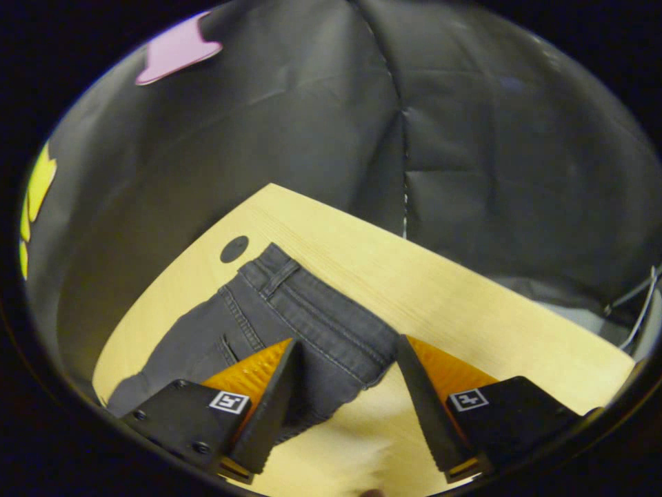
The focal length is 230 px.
- the spot at (480,276) distance to camera: 158 mm
- measured distance the spot at (432,143) to the jeans at (305,317): 622 mm
- the pale wooden table at (456,297) depth estimate: 155 mm
- the jeans at (305,317) depth from viewpoint: 182 mm
